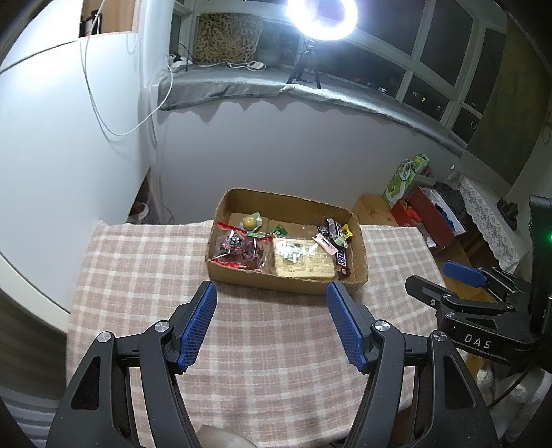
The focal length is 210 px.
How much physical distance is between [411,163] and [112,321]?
1.147 meters

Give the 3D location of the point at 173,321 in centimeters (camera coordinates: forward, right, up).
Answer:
(7.9, -4.3, -4.0)

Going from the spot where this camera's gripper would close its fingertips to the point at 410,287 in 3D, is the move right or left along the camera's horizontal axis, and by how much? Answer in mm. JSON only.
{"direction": "right", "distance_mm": 117}

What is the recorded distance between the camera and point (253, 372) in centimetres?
24.6

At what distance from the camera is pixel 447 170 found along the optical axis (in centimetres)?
90.3

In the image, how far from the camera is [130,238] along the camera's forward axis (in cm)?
34.4

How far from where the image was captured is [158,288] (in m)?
0.300

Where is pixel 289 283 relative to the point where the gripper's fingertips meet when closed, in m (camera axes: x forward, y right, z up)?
(0.173, 0.026, -0.044)

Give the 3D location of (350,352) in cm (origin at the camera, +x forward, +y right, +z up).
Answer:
(6.7, 3.0, -4.7)

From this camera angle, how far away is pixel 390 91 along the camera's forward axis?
1212 mm

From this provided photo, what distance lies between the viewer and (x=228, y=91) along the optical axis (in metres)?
0.546

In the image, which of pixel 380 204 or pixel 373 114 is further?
pixel 380 204

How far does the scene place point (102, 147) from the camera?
343 mm

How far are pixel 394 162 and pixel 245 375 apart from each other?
100.1cm

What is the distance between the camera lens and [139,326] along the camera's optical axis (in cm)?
25.2

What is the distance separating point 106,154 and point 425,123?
1.491m

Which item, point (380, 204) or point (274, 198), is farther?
point (380, 204)

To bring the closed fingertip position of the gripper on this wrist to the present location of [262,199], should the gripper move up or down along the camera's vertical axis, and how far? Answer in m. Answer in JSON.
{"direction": "up", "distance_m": 0.092}

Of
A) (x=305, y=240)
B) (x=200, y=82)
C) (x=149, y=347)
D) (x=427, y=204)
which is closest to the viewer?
(x=149, y=347)

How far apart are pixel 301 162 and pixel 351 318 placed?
0.791 m

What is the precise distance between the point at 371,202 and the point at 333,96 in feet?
1.827

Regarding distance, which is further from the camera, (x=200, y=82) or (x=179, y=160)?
(x=179, y=160)

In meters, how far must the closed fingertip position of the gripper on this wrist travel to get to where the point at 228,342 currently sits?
0.200

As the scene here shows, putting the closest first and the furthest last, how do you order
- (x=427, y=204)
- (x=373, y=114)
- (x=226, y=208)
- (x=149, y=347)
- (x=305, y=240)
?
(x=149, y=347), (x=305, y=240), (x=226, y=208), (x=373, y=114), (x=427, y=204)

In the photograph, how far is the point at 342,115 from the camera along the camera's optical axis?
0.660 meters

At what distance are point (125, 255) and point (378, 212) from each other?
98.9cm

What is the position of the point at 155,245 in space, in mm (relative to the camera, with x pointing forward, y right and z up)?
(347, -213, -30)
